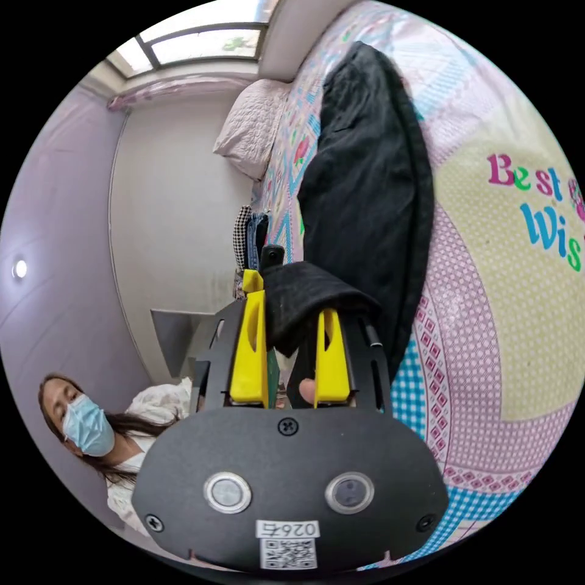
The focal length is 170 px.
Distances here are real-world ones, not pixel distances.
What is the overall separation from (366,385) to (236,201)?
1775mm

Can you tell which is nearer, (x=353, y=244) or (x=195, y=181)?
(x=353, y=244)

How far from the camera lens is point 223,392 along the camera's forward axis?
0.199ft

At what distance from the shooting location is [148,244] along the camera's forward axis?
139.6cm

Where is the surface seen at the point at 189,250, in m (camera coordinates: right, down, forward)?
(-1.090, -0.498, 1.581)

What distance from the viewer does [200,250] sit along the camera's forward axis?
5.318 ft

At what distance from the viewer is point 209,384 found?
0.205 feet

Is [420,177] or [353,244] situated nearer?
[420,177]

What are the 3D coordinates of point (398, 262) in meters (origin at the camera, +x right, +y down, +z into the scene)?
(0.068, -0.023, 0.097)

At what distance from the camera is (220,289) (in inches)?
76.10

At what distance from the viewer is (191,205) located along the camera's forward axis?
1.343 m

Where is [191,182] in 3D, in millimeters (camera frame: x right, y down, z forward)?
(-937, -1063, 1219)

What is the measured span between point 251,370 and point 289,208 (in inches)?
17.09

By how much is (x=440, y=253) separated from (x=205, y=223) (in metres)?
1.843

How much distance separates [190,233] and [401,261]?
188.8 centimetres

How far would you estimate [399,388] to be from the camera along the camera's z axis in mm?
96

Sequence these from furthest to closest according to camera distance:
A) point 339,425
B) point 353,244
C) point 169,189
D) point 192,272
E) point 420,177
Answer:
1. point 192,272
2. point 169,189
3. point 353,244
4. point 420,177
5. point 339,425

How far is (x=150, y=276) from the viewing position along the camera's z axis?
1579 millimetres

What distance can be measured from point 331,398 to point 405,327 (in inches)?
2.74

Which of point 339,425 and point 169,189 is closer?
point 339,425

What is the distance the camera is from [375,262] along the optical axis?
114 mm

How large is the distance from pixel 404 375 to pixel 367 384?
0.056 meters

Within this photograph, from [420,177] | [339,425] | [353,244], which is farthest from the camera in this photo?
[353,244]
